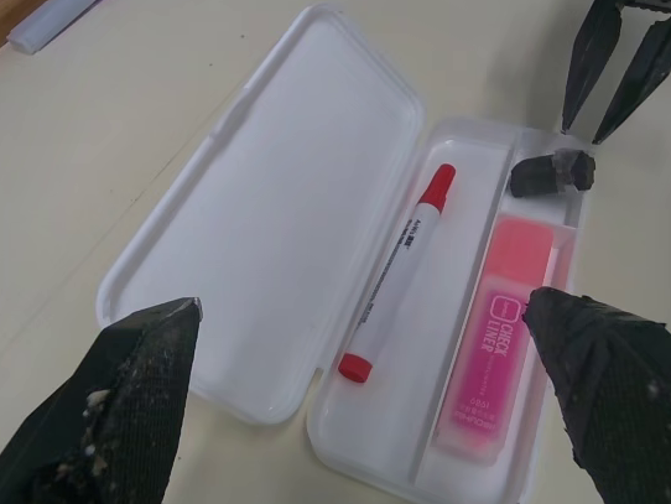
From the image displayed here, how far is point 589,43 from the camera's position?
9.01 inches

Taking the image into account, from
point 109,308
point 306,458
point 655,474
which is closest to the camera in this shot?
point 655,474

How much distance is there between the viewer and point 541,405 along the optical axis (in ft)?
0.641

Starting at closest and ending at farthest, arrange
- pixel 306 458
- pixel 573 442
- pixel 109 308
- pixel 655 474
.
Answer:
pixel 655 474
pixel 573 442
pixel 109 308
pixel 306 458

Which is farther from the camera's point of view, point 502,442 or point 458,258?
point 458,258

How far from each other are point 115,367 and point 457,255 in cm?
19.6

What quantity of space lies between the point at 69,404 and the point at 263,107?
0.176 metres

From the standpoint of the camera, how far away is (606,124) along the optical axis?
234mm

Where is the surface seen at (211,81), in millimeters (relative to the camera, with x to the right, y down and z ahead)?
(-87, -119, 343)

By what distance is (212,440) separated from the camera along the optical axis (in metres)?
0.202

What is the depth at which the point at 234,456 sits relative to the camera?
19.7 cm

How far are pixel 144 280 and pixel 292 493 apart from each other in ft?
0.328

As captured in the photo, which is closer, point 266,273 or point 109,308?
point 109,308

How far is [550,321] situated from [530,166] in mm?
171

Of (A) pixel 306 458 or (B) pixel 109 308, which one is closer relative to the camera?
(B) pixel 109 308

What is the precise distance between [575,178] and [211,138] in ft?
0.546

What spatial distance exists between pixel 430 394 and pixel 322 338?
0.168ft

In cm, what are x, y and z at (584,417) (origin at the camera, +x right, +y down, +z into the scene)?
(4.2, 2.8, 8.2)

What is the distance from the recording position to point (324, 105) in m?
0.239

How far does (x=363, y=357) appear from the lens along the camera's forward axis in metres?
0.208

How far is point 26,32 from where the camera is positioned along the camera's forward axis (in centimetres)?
38.7

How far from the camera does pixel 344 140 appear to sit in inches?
9.66

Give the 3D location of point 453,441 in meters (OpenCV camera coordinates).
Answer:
(0.046, 0.073, 0.186)
